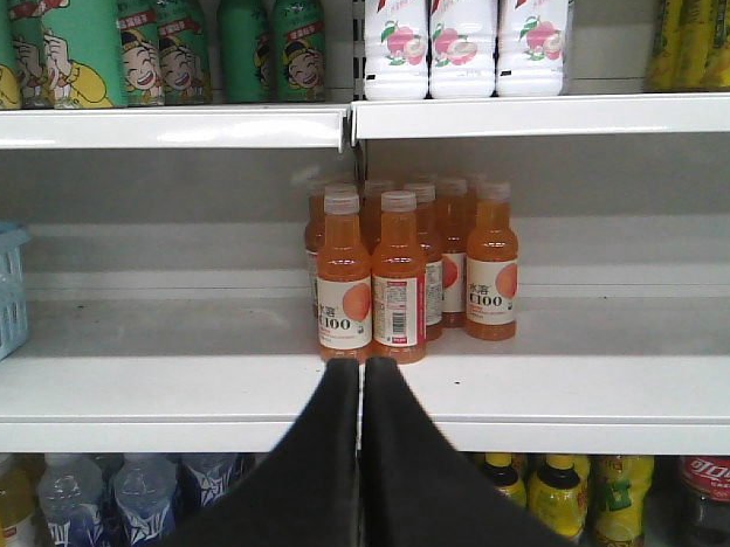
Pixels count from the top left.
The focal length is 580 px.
Now determine: the surface at [85, 327] or the surface at [351, 267], which is farther from the camera? -> Looks like the surface at [85, 327].
What is the direct line distance between the surface at [63, 257] and the surface at [82, 276]? -> Close to 39mm.
Locate the coke and estimate the distance from the camera (millimetres). -> [708, 478], 726mm
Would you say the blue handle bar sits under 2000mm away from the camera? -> The camera can't see the blue handle bar from here.
